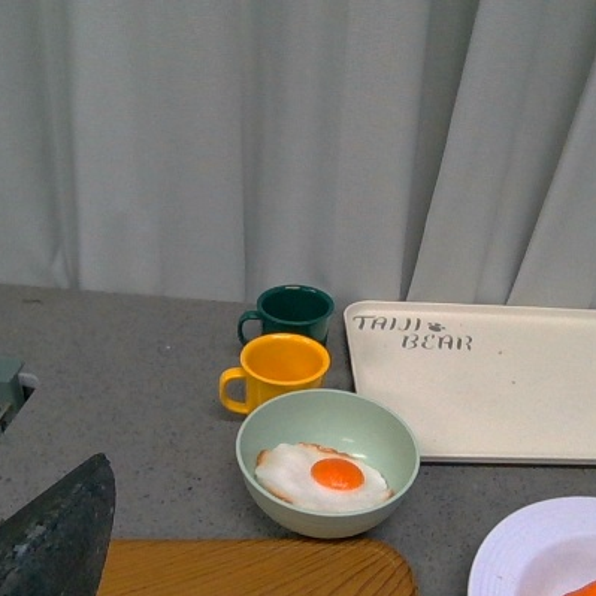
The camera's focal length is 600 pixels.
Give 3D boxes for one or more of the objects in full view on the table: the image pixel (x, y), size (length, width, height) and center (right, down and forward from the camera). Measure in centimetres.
1. light green bowl: [356, 424]; [12.9, 12.9, 5.6]; [2.3, 13.4, 44.3] cm

